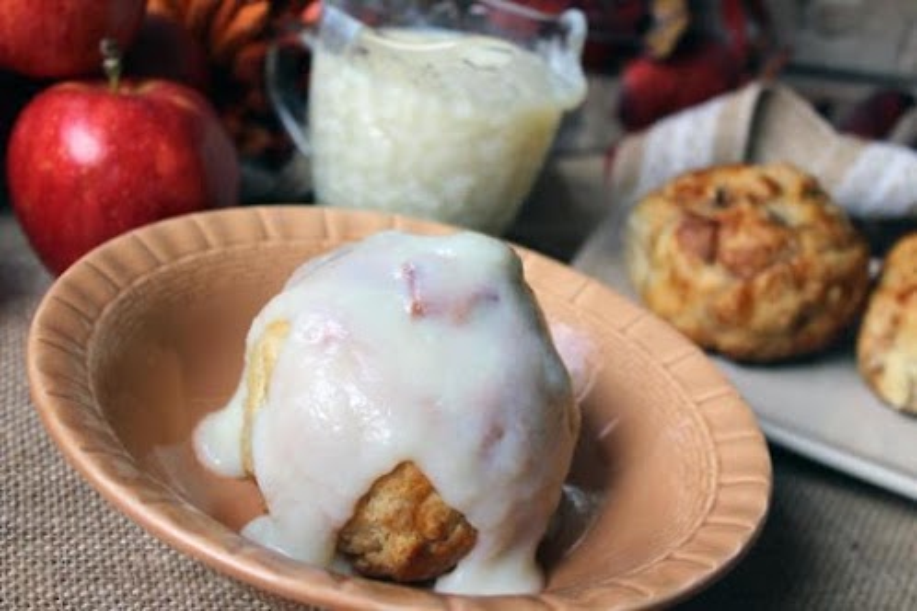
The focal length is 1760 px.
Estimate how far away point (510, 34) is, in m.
0.642
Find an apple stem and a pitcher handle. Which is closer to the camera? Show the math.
Apple stem: pixel (111, 63), depth ≈ 56.7 cm
Pitcher handle: pixel (286, 85), depth ≈ 68.8 cm
Depths: 56.7 < 68.8
Closer: apple stem
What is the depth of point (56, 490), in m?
0.500
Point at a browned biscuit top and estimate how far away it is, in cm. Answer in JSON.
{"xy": [748, 260], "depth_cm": 59.0}
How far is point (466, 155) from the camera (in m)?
0.615
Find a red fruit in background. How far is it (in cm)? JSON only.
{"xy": [115, 162], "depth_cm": 55.9}
